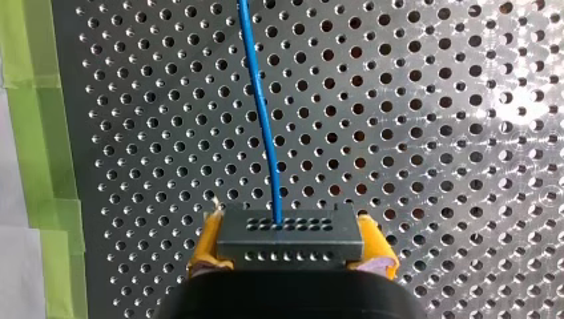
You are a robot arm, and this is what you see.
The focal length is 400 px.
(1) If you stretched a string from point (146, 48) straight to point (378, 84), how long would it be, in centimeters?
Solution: 18.0 cm
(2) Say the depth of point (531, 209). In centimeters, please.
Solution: 28.8 cm
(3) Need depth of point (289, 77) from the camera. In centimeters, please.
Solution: 29.8 cm
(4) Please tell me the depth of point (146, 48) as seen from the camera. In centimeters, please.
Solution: 31.3 cm
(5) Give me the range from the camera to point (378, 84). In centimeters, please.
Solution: 28.9 cm
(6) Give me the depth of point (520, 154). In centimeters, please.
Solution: 28.2 cm
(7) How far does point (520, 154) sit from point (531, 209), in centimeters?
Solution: 4.1 cm
